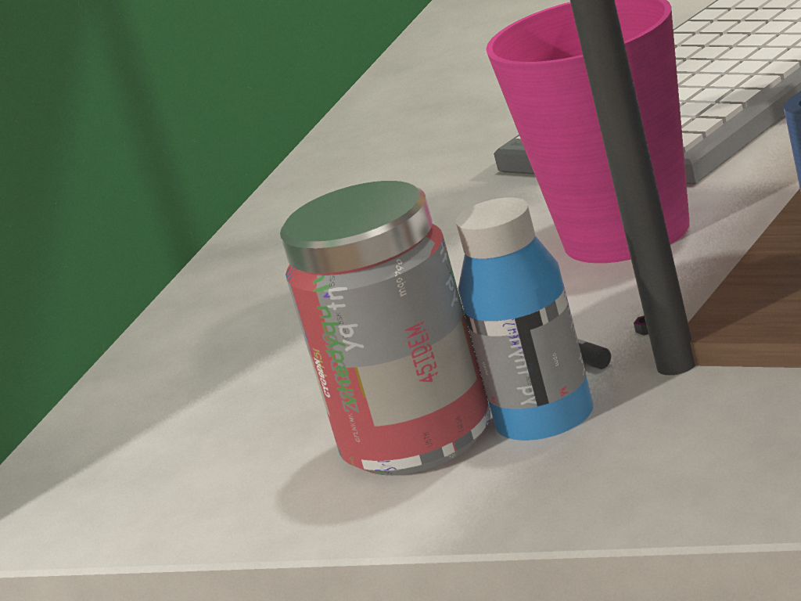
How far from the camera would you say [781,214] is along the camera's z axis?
1.049m

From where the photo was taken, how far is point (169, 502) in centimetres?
96.6

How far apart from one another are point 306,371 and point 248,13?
327 mm

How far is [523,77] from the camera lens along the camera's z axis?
3.403 ft

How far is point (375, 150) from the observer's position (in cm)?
130.9

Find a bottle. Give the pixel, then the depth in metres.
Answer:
(520,323), 0.911 metres

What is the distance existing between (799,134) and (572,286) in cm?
14.4

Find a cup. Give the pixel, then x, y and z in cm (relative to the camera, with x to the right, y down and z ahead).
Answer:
[572,125], at (7.9, -8.0, 104.0)

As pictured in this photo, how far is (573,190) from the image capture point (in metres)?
1.061

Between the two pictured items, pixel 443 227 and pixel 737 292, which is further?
pixel 443 227

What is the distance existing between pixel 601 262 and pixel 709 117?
137 mm

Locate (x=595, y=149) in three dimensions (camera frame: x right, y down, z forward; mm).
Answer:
(90, -70, 1045)

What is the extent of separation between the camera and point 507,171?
122.0 cm

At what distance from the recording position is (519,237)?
2.973 feet

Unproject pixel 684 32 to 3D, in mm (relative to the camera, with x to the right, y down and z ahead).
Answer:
(164, -155, 1307)

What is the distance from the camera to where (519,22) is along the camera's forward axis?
1.093 m

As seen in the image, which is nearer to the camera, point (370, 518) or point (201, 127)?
point (370, 518)

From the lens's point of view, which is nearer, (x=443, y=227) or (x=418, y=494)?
(x=418, y=494)

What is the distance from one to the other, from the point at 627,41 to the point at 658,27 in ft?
0.062
